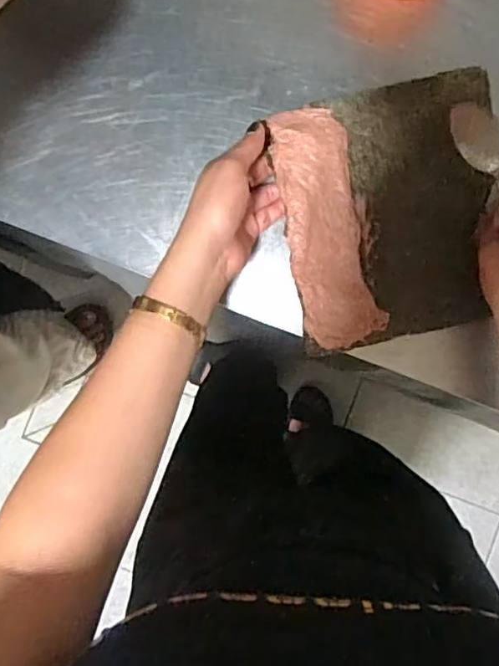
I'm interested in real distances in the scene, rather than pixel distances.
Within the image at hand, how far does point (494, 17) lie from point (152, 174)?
326 millimetres

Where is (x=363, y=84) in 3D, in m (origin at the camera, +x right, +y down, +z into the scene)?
(0.098, -0.213, 0.489)

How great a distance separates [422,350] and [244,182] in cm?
20.7

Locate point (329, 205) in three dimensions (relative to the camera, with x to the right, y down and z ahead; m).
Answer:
(0.066, -0.105, 0.473)

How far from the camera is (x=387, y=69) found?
1.604ft

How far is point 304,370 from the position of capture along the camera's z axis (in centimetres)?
130.6

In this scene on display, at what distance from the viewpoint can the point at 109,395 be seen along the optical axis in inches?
14.19

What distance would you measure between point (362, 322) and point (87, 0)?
0.39 meters

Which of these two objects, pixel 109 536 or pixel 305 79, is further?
pixel 305 79

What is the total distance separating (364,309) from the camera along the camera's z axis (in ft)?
1.56

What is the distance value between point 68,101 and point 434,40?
317 millimetres

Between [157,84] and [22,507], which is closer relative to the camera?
[22,507]

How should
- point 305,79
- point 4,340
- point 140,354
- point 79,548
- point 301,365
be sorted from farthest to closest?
point 301,365 > point 4,340 > point 305,79 > point 140,354 > point 79,548

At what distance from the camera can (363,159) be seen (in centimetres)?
47.9

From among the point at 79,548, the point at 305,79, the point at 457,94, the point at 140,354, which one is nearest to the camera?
the point at 79,548

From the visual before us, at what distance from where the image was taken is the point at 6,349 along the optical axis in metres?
0.69

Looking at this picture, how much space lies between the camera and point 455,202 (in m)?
0.48

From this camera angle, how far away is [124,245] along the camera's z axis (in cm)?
49.7

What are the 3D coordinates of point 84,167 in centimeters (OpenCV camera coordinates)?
(-13.7, -13.9, 49.7)

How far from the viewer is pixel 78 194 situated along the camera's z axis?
1.631ft

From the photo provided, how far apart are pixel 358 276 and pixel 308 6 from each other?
239 mm

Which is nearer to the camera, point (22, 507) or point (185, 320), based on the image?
point (22, 507)

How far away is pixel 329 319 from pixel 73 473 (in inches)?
9.16
